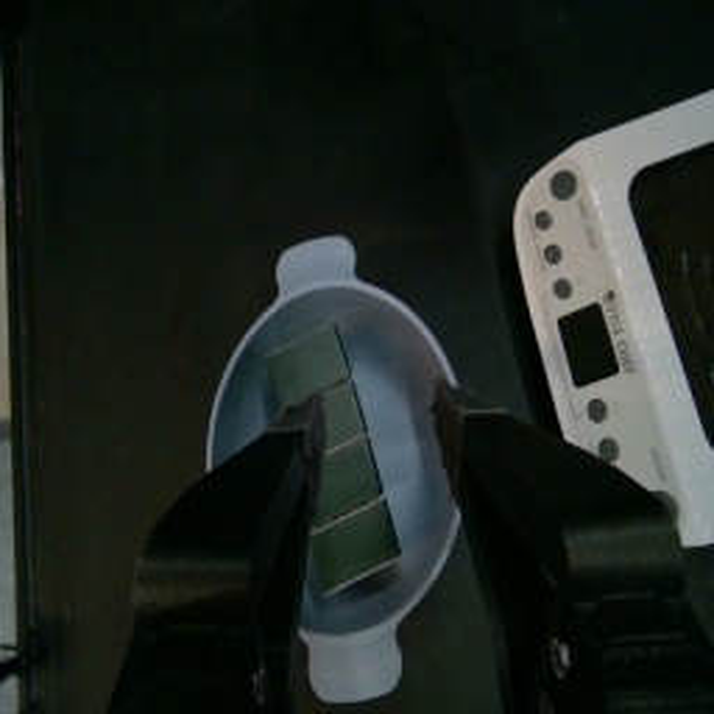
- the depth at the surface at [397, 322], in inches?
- Roughly 7.9 in from the viewpoint.
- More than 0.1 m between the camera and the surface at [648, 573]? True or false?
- false
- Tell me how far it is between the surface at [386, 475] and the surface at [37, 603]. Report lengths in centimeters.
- 19.9 cm
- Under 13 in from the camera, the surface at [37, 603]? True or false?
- true
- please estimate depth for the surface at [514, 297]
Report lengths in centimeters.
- Approximately 24.0 cm.
